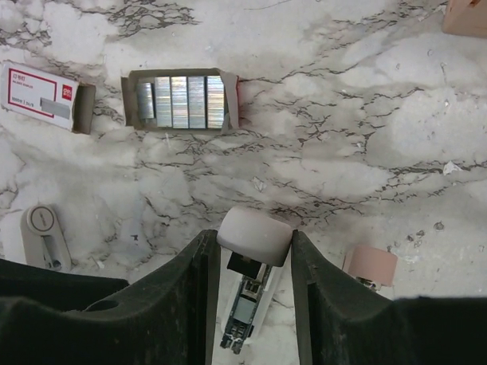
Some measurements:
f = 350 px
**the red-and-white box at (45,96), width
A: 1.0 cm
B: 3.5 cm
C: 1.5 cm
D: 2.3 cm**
B

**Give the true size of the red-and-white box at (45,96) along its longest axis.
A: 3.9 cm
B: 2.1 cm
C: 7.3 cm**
C

